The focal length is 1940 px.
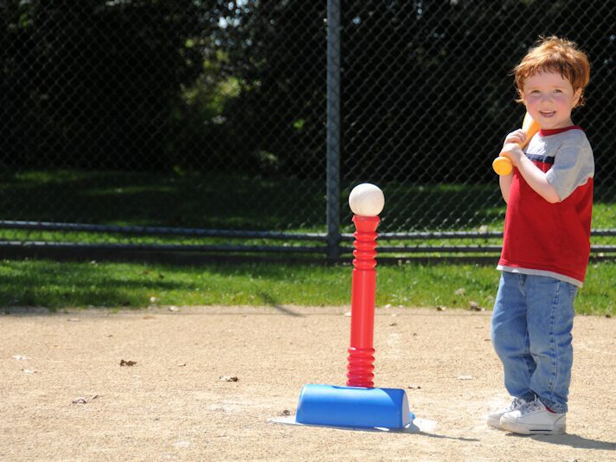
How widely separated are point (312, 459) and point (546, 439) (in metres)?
1.09

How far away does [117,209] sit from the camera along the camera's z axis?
21629 millimetres

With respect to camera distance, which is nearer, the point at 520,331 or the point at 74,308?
the point at 520,331

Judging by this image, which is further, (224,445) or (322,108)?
(322,108)

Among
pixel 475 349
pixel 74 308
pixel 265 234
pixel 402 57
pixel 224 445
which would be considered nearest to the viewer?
pixel 224 445

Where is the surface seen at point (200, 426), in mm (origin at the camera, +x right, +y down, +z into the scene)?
(-405, 733, 7294)

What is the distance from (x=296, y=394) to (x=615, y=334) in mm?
3128

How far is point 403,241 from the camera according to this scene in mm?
17170

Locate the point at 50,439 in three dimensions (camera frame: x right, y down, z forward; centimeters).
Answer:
(-91, 74, 690)

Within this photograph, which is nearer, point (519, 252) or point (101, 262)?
point (519, 252)

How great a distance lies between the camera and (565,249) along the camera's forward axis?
710cm

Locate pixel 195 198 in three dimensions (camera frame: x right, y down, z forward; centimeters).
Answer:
(-135, -39, 2330)

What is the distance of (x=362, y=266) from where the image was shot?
24.4 feet

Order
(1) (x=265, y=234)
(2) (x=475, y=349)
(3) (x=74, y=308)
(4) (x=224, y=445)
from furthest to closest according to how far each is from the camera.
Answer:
(1) (x=265, y=234)
(3) (x=74, y=308)
(2) (x=475, y=349)
(4) (x=224, y=445)

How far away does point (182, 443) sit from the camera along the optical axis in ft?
22.3

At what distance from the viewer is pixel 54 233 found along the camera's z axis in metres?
18.7

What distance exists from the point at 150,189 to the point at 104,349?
14915 mm

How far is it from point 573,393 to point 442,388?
1.94 feet

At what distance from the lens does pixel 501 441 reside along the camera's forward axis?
703 centimetres

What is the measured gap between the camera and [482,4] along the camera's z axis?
2415 cm

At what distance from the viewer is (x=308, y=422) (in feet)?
24.1

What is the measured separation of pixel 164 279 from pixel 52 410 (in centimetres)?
658

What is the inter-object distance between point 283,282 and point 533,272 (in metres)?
6.88
